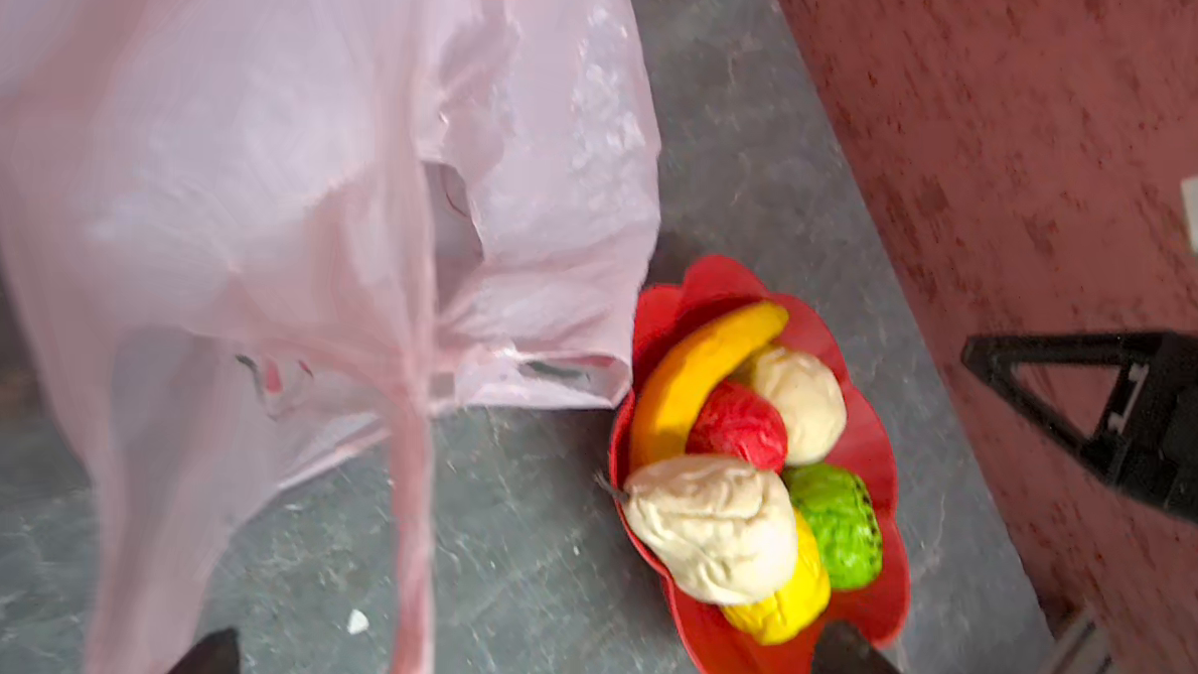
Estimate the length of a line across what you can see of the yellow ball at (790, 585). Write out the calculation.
Actual size ≈ 5.8 cm
Edge pixels: (751, 637), (818, 550)
Size in the image = √((818 − 751)² + (637 − 550)²) = 110 px
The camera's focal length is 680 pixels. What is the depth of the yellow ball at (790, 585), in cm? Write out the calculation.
Depth = focal length × actual size / size in the image = 680 × 5.8 / 110 = 35.9 cm
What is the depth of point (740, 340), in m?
0.428
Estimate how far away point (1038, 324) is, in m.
0.660
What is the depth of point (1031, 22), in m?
0.638
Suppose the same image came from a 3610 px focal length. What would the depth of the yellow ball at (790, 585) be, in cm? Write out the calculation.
Depth = focal length × actual size / size in the image = 3610 × 5.8 / 110 = 190.3 cm
